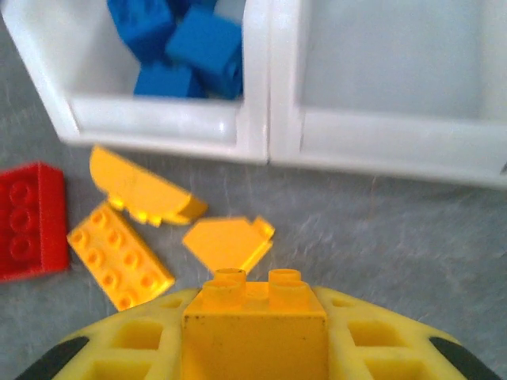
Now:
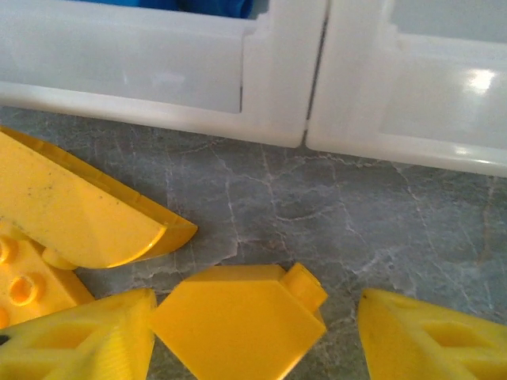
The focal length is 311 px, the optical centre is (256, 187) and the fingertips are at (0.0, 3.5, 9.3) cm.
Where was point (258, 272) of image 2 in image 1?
[235, 218]
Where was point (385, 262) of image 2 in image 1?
[315, 221]
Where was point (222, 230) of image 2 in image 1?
[222, 207]
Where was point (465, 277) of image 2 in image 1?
[360, 228]
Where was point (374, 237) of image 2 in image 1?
[307, 209]
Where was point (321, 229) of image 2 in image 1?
[277, 206]
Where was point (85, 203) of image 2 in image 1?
[151, 185]
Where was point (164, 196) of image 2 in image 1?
[189, 188]
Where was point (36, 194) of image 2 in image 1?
[128, 181]
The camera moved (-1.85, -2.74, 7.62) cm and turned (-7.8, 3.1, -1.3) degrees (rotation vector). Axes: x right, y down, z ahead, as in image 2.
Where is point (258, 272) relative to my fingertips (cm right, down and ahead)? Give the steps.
Match in image 1: (235, 218)
Lens distortion: small
Corrected for the turn = (235, 218) rotated by (7.8, -3.1, 1.3) degrees = (218, 175)
Shift in y = 175 - 272 = -97 px
Pixels from centre = 175 - 187 = -12 px
Depth = (focal length * move down - pixels from centre * move ahead) / shift = (311 * (-2.74) - (-12) * 7.62) / (-97) = (-852.14 - (-91.44)) / (-97) = -760.7 / (-97) = 7.8 cm
Right of the camera = (x - centre x) * depth / focal length = (258 - 256) * 7.8 / 311 = 0.1 cm
Down from the camera = (y - centre y) * depth / focal length = (272 - 187) * 7.8 / 311 = 2.1 cm
From the fingertips = (right, down, depth) - fingertips = (0.1, 2.1, 7.8) - (0.0, 3.5, 9.3) = (0.1, -1.4, -1.5) cm
Between the fingers? no
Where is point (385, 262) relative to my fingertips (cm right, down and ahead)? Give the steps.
Match in image 1: (315, 221)
Lens distortion: small
Corrected for the turn = (315, 221) rotated by (7.8, -3.1, 1.3) degrees = (297, 180)
Shift in x = 297 - 385 = -88 px
Pixels from centre = 297 - 256 = 41 px
Depth = (focal length * move right - pixels from centre * move ahead) / shift = (311 * (-1.85) - 41 * 7.62) / (-88) = (-575.35 - 312.42) / (-88) = -887.77 / (-88) = 10.1 cm
Right of the camera = (x - centre x) * depth / focal length = (385 - 256) * 10.1 / 311 = 4.2 cm
Down from the camera = (y - centre y) * depth / focal length = (262 - 187) * 10.1 / 311 = 2.4 cm
From the fingertips = (right, down, depth) - fingertips = (4.2, 2.4, 10.1) - (0.0, 3.5, 9.3) = (4.2, -1.1, 0.8) cm
Between the fingers? maybe
